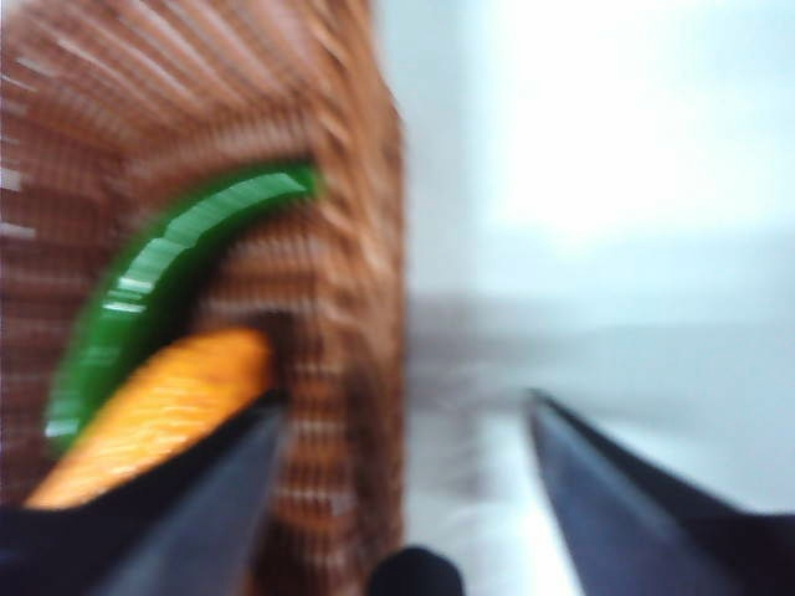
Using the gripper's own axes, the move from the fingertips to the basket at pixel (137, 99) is 10.8 centimeters left, 6.4 centimeters up and 12.3 centimeters forward.
